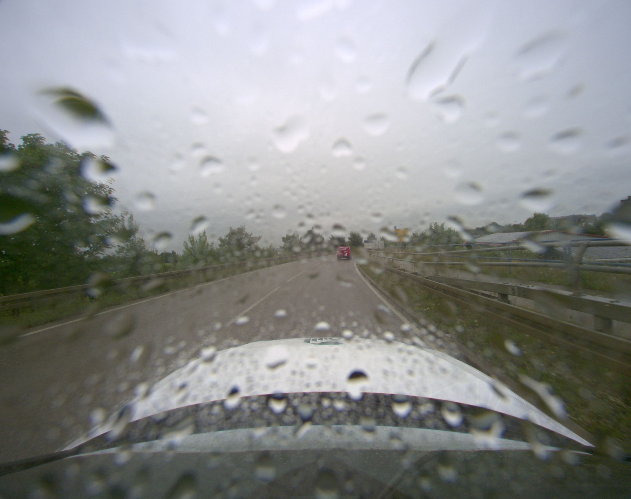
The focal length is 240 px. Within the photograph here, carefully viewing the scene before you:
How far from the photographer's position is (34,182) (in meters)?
7.20

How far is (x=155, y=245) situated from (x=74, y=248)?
10.0 m

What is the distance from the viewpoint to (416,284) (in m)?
6.47

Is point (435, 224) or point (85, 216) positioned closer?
point (85, 216)

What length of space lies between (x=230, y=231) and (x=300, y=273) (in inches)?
556

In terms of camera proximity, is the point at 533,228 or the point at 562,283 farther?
the point at 533,228

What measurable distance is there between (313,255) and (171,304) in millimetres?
36830

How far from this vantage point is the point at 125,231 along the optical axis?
14062mm

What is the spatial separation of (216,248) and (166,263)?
4.37 m

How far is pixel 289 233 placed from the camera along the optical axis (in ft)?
147

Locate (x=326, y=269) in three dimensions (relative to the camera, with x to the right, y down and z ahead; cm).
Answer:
(47, 159, 1743)

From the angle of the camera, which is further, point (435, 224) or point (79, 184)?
point (435, 224)

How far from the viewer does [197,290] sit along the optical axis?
9249 millimetres

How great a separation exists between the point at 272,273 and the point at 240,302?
8.49m

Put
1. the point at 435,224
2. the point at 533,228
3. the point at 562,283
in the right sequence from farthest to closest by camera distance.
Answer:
the point at 533,228, the point at 435,224, the point at 562,283

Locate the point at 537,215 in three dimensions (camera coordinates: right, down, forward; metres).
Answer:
(62.04, -9.18, 67.18)

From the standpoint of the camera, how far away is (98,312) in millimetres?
6066

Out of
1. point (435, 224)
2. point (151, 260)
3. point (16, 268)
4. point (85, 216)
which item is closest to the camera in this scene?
point (16, 268)

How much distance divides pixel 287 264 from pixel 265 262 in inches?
144

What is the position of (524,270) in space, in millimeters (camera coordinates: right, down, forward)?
(6624, 726, 7663)

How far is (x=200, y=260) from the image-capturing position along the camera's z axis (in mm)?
20389

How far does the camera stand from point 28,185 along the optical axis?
7745 mm

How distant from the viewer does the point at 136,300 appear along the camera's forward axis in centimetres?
767
